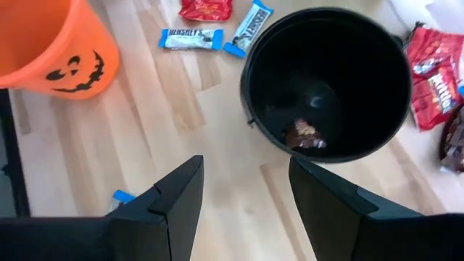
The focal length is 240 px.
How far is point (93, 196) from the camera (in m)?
0.32
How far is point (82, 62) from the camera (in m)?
0.27
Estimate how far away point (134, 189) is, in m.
0.32
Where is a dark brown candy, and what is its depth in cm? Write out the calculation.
Location: (303, 138)
Edge pixels: (285, 133), (320, 133)
Size in the image = 320 − 285 = 35 px
Actual size ≈ 3.6 cm
Distance = focal length × actual size / size in the image = 240 × 3.6 / 35 = 24.7 cm
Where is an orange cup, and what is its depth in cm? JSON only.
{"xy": [60, 54], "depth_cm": 23.1}
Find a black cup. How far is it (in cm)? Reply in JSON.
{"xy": [326, 76], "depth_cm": 31.4}
